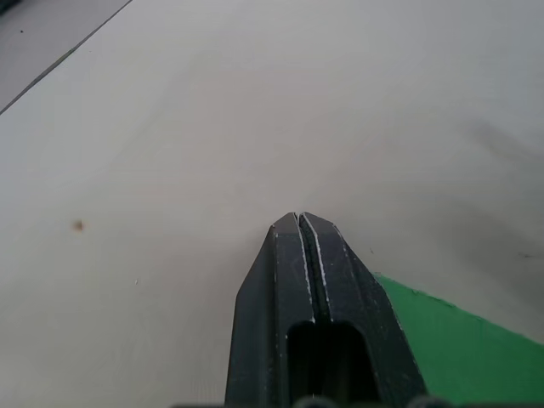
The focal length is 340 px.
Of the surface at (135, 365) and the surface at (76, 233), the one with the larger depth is the surface at (76, 233).
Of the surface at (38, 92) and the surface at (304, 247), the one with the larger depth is the surface at (38, 92).
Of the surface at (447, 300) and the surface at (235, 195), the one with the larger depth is the surface at (235, 195).
